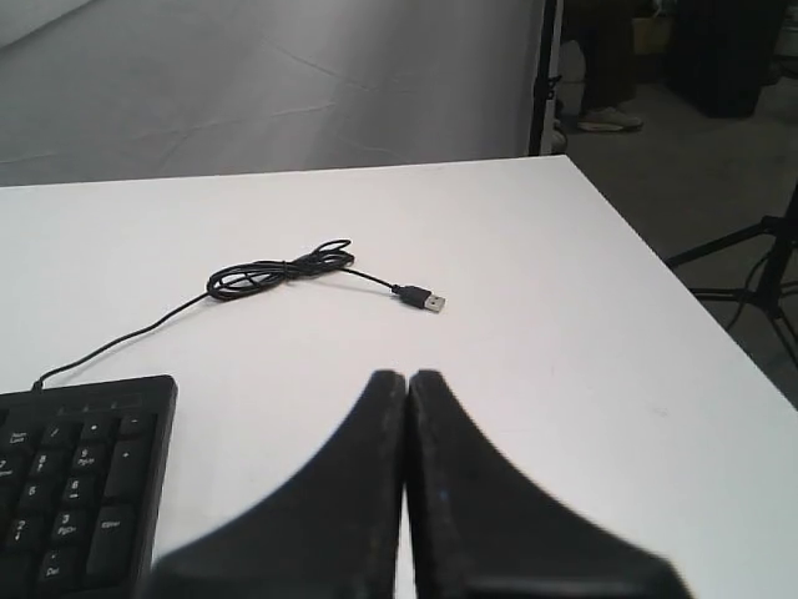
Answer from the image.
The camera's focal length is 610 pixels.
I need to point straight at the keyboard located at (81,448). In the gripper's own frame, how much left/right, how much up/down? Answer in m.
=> Left 0.160 m and down 0.119 m.
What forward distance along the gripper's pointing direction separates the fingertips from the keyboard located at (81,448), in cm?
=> 16.5 cm.
